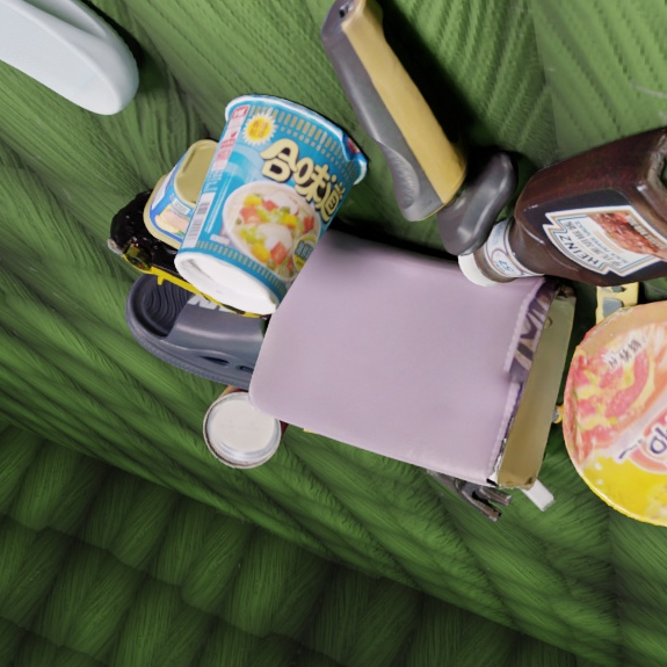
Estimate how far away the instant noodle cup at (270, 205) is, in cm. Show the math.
Endpoints: (307, 107), (238, 310)
True size ≈ 13.3 cm
Size in pixels = sqrt((307 - 238)^2 + (310 - 107)^2) = 214 px
Focal length ≈ 1060 px
Distance = focal length * true size / size in pixels = 1060 * 13.3 / 214 = 65.9 cm
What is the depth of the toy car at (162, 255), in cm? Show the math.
Endpoints: (138, 193), (256, 317)
True size ≈ 13.6 cm
Size in pixels = sqrt((256 - 138)^2 + (317 - 193)^2) = 171 px
Distance = focal length * true size / size in pixels = 1060 * 13.6 / 171 = 84.3 cm
